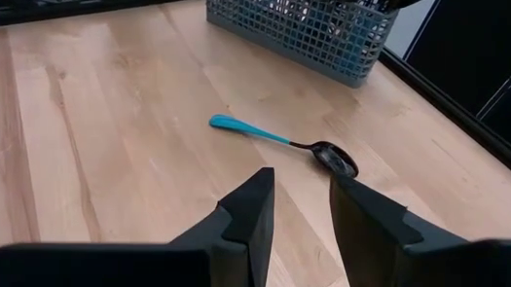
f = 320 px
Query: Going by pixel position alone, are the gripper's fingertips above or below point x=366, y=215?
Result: above
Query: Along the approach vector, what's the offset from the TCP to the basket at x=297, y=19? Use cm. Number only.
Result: 41
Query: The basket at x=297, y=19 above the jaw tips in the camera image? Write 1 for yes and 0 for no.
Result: 1
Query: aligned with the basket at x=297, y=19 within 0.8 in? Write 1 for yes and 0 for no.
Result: 0
